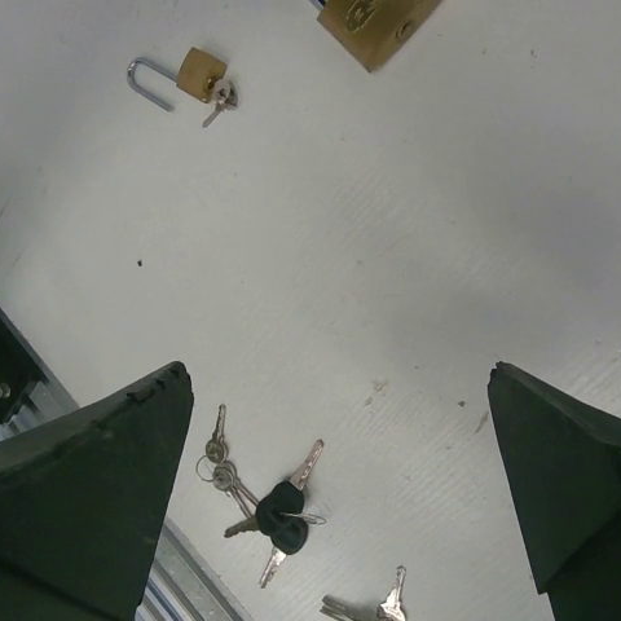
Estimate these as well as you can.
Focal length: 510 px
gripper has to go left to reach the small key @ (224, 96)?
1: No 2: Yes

2

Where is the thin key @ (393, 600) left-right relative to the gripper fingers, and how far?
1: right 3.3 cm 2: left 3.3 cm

1

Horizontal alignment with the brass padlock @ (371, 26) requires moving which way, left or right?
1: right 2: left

1

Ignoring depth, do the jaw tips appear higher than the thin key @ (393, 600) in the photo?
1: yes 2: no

1

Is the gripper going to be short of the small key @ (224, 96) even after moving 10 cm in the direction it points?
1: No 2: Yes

2

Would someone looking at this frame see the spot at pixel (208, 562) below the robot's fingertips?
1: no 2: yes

2

